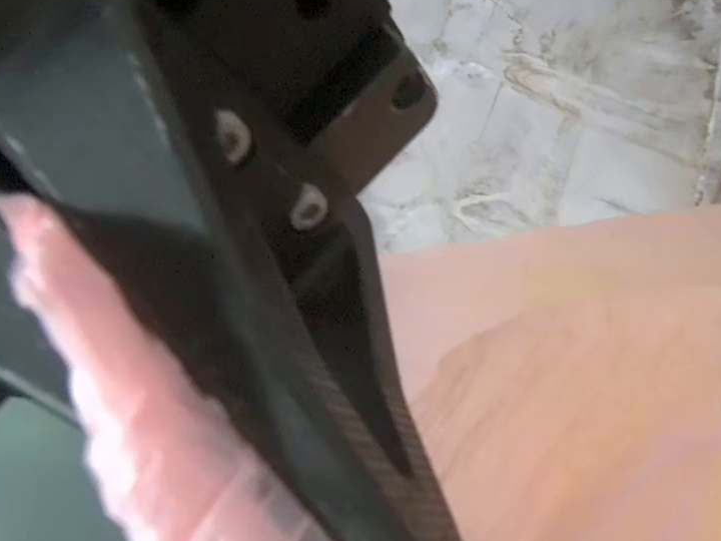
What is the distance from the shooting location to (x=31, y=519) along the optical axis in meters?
0.636

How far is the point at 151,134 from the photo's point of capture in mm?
85

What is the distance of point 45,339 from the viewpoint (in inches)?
3.40

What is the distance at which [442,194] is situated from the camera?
0.448 m

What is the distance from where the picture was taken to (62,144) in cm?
8.9

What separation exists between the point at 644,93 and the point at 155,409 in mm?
358

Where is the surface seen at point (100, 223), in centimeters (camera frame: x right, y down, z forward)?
(-2.8, -0.5, 8.7)

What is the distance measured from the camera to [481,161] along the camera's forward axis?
43.6 centimetres

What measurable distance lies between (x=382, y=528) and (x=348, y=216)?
5.8cm

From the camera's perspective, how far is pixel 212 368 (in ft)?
0.271

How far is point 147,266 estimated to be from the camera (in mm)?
85

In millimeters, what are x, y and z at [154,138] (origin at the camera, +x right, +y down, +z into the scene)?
(-22, -14, 85)

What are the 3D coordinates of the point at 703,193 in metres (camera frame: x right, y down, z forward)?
(0.177, -0.037, 0.319)

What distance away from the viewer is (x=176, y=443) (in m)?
0.079

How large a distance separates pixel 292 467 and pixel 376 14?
82 mm

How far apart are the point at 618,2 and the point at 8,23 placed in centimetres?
39.1
